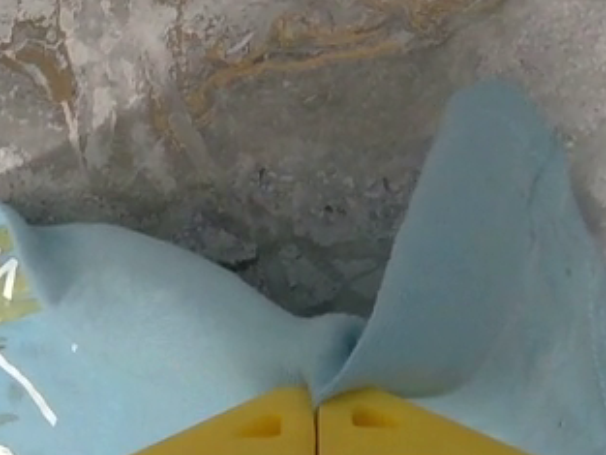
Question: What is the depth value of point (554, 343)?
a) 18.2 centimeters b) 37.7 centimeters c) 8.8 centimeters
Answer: a)

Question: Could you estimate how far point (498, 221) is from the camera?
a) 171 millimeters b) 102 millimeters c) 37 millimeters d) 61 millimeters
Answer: a)

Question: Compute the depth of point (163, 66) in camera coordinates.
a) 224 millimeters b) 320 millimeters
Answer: a)

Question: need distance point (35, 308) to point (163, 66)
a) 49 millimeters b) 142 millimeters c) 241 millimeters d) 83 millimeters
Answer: d)

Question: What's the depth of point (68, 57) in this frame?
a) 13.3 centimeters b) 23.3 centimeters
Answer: b)

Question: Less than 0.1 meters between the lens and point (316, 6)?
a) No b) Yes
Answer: a)

